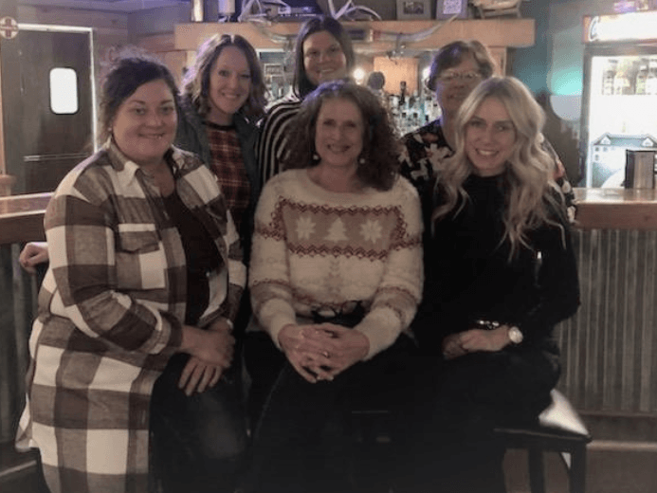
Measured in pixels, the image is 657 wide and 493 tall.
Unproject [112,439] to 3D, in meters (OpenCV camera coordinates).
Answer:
(-0.53, 0.47, 2.10)

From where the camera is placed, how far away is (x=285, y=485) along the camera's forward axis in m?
2.29

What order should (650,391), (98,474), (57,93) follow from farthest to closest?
(57,93) → (650,391) → (98,474)

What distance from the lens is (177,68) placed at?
22.2ft

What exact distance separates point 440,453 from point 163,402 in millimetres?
746

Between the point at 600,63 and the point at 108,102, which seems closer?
the point at 108,102

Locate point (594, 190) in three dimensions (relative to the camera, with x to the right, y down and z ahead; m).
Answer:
(0.97, -0.21, 3.12)

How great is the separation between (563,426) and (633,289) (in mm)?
825

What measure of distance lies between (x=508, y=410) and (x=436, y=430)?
20 cm

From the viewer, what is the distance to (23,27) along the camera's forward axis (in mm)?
6705

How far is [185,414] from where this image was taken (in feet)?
7.14

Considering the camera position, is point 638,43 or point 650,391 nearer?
point 650,391

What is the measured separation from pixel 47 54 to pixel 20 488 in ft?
16.2

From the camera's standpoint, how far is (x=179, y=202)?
225 centimetres

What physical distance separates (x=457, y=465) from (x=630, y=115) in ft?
14.4

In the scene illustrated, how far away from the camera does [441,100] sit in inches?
112

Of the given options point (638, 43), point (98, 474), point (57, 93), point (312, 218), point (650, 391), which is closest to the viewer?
point (98, 474)

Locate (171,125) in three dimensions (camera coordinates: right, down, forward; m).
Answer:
(-0.41, -0.31, 2.22)

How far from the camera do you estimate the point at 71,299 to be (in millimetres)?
2046

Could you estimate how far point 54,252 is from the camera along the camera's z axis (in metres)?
2.05

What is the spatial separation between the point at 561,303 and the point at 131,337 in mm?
1155

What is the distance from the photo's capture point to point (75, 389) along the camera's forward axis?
2081mm

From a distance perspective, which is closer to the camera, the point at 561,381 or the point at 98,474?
the point at 98,474
